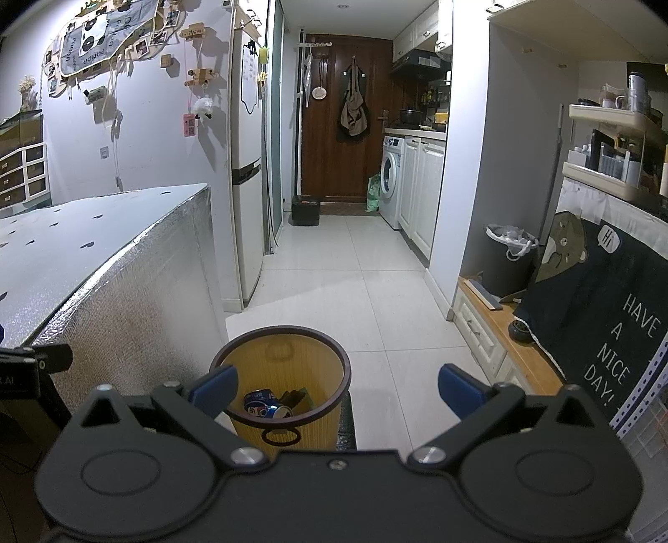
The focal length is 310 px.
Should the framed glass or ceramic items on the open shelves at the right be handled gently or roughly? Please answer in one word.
Gently
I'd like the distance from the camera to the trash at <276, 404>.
That's 22.7 inches.
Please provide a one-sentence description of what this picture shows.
The picture shows a robot gripper with blue-tipped fingers in a narrow, white-tiled home interior, facing a kitchen area and a brown door.
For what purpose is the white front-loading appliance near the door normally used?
Washing clothes
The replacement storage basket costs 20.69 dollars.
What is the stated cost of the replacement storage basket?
The replacement storage basket costs 20.69 dollars.
